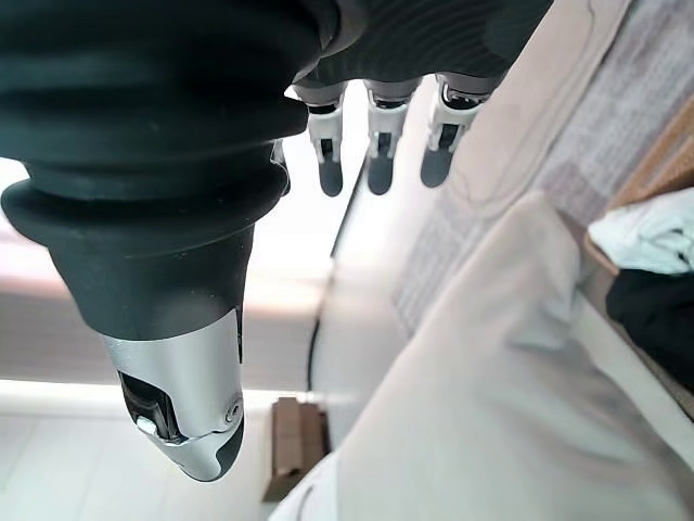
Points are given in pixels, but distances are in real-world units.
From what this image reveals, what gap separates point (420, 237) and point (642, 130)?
78.5cm

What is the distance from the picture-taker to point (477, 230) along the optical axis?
3.729 ft

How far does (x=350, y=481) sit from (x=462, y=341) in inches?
14.05

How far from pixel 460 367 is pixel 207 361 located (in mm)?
492

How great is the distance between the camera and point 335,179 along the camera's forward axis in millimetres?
171

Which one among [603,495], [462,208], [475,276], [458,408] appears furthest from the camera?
[462,208]

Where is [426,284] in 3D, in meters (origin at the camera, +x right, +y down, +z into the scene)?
(0.365, 0.037, 1.339)

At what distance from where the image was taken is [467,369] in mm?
491

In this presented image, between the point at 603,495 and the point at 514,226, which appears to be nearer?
the point at 603,495

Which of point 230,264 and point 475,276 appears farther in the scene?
point 475,276

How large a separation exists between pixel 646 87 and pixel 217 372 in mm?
1052

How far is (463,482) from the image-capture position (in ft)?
1.40

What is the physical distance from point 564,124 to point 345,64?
107.0 centimetres

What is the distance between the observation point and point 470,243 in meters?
1.16

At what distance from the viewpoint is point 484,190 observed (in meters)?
1.14

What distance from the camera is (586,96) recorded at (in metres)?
0.87

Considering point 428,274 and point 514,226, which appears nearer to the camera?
point 514,226

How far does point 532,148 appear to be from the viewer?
0.99 m

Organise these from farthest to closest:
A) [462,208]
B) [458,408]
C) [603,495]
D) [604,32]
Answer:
[462,208]
[604,32]
[458,408]
[603,495]

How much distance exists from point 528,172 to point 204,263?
1.14m

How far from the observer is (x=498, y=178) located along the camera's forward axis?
1098mm

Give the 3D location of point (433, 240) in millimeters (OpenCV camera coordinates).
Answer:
(394, -138, 1352)

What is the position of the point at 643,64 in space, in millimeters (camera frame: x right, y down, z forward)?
(680, -462, 745)
